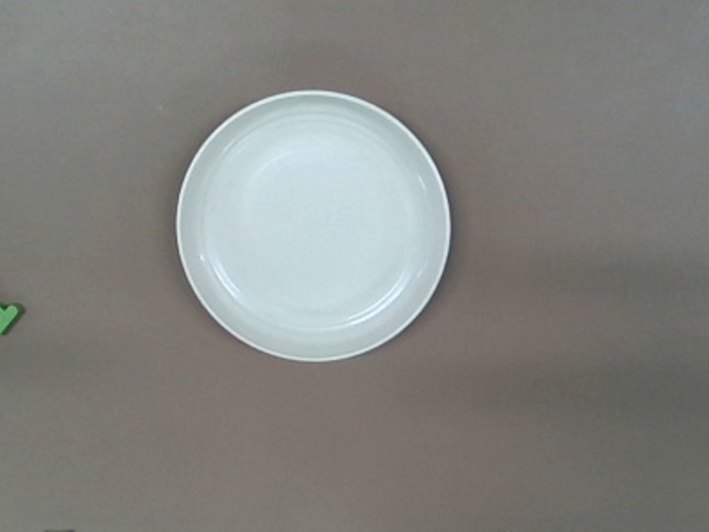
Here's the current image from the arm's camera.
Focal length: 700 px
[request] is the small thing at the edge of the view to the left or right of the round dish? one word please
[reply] left
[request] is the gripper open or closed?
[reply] can't tell, the gripper isn't clearly in view
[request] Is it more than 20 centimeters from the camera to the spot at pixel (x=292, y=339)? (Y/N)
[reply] Y
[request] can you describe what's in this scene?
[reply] a round, pale plate with a raised rim sits empty on a plain brownish-grey surface. part of a small green object pokes in at the left edge, and there's a sliver of something dark at the bottom edge.
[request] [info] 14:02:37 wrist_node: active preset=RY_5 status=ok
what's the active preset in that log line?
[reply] RY_5
